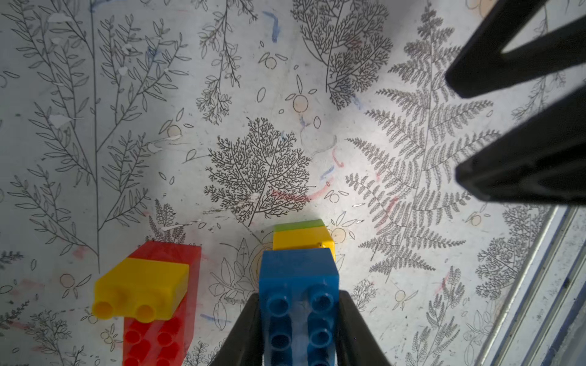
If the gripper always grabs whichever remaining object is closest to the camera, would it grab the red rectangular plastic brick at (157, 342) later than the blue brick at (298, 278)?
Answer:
yes
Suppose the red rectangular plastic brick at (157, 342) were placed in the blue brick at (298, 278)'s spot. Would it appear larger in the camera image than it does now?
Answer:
yes
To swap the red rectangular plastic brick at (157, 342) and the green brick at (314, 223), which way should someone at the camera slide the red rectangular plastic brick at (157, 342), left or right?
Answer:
right
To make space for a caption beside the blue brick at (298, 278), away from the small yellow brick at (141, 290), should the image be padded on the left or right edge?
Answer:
right
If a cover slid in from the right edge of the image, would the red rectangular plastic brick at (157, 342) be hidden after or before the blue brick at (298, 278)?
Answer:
after
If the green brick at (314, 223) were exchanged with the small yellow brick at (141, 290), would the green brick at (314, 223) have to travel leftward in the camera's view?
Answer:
yes
